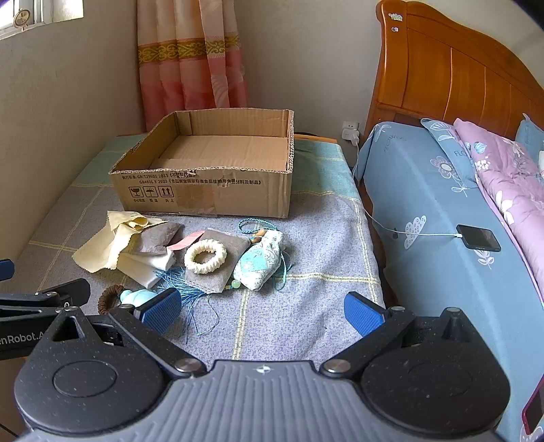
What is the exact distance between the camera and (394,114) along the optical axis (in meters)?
0.912

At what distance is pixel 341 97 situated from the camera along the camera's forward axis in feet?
3.479

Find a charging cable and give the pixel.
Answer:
(443, 234)

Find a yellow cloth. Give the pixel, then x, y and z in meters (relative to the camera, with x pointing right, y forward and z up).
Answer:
(105, 245), at (-0.225, 0.306, -0.016)

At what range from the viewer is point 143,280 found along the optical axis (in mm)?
265

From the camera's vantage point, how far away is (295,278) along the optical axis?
0.285 meters

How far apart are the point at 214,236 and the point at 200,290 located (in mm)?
74

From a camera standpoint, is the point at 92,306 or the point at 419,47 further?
the point at 419,47

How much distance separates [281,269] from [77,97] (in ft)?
1.870

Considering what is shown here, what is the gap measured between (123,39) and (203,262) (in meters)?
0.723

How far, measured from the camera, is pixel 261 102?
3.591 feet

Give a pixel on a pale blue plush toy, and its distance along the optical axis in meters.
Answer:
[135,296], 0.212 meters

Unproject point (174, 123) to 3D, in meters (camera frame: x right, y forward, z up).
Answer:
(-0.190, 0.478, 0.234)

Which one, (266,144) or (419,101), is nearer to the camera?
(266,144)

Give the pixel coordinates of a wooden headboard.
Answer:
(458, 78)

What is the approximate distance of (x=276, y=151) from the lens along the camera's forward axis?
45.1 centimetres

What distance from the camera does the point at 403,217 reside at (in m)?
0.737

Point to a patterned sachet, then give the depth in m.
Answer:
[259, 261], 0.274 m

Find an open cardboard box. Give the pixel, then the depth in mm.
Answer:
(203, 193), 317 mm

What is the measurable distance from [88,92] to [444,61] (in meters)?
1.333

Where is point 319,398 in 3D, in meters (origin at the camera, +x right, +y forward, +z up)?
(0.012, 0.045, -0.036)

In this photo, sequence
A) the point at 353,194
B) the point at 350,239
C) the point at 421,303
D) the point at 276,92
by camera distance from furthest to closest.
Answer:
the point at 276,92, the point at 421,303, the point at 353,194, the point at 350,239

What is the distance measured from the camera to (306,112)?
3.699ft
